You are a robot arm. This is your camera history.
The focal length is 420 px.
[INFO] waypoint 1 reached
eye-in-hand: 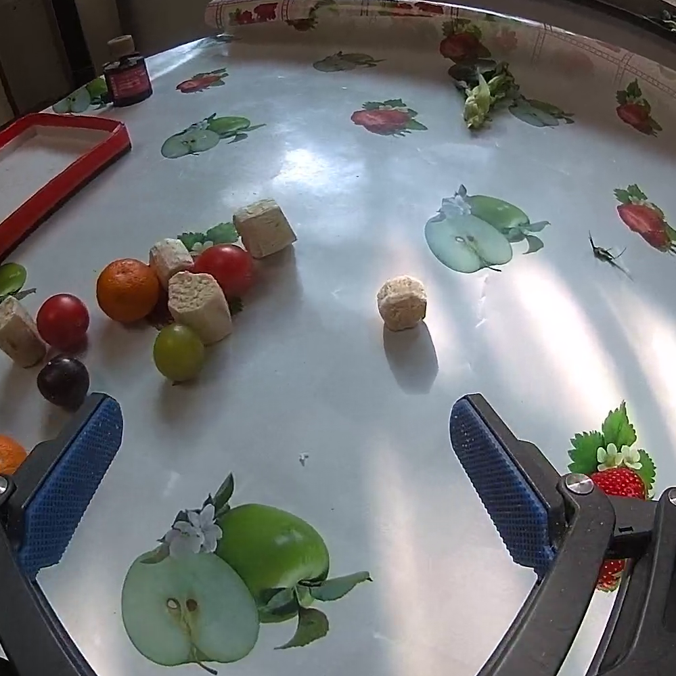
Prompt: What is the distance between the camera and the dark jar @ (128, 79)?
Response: 46.6 cm.

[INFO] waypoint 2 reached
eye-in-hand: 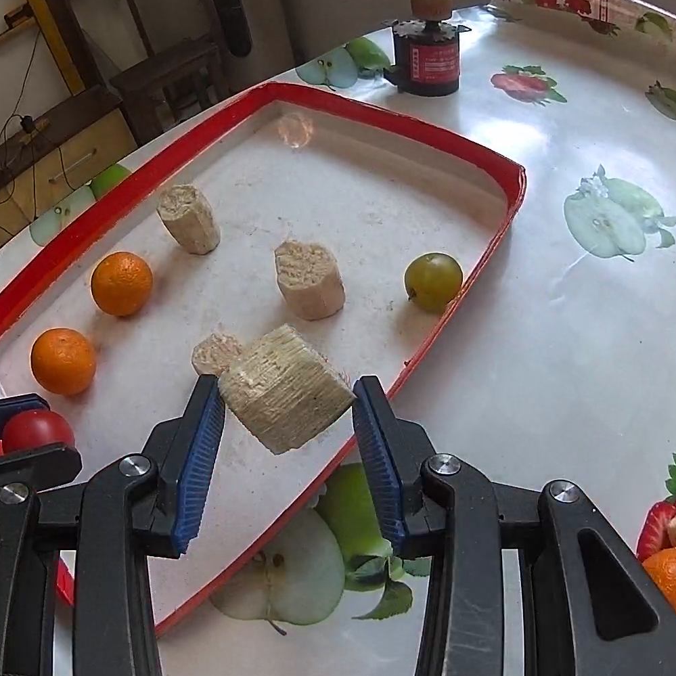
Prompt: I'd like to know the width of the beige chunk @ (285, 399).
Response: 3.2 cm.

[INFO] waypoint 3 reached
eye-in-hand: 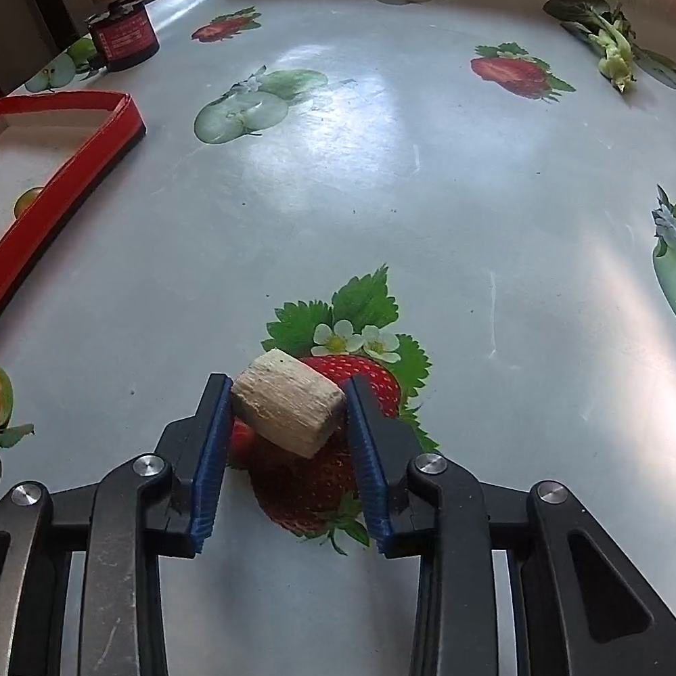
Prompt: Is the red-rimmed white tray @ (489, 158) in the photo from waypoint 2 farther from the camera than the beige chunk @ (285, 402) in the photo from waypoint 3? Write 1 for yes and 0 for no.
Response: 1

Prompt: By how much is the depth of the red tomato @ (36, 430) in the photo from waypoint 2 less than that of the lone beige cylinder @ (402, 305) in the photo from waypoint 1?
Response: 6.0 cm.

